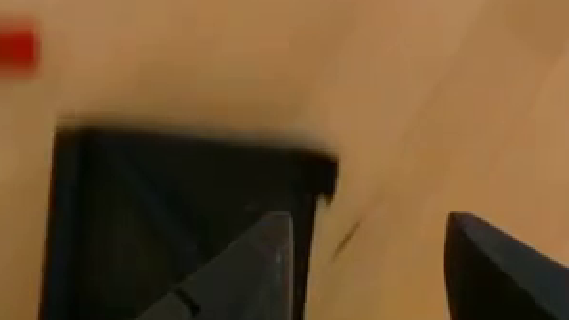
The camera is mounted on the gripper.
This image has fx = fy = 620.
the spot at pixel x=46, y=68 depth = 26.4 centimetres
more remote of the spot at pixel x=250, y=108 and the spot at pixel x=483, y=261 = The spot at pixel x=250, y=108
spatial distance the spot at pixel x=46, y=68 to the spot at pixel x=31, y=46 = 1.1 centimetres
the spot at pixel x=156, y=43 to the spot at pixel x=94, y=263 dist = 10.0 centimetres
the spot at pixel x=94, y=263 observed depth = 27.3 centimetres
